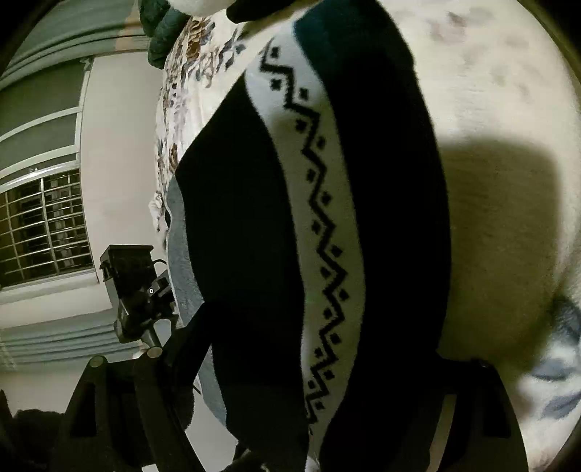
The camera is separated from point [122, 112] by 0.748m.
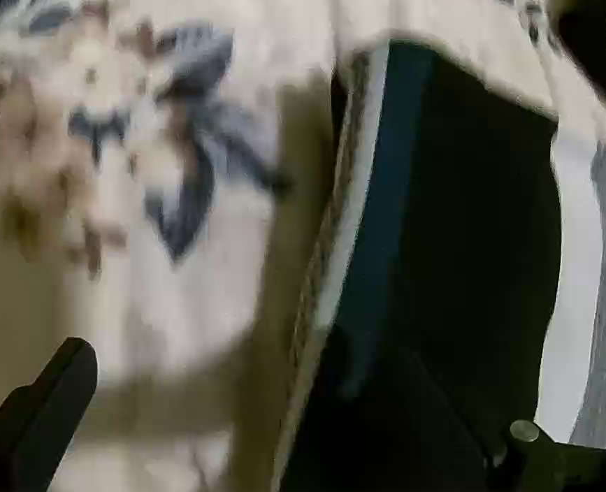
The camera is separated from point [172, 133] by 0.168m.
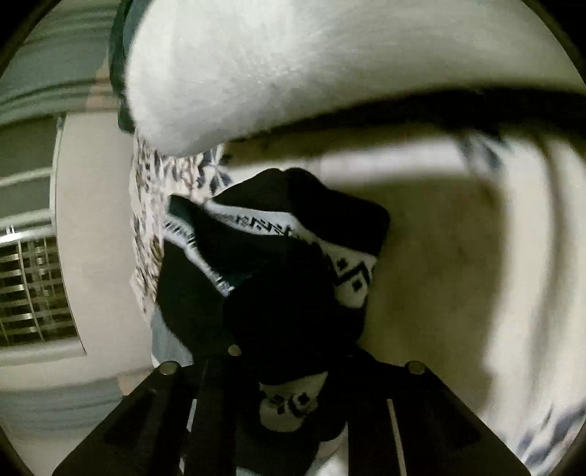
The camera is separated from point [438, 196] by 0.079m.
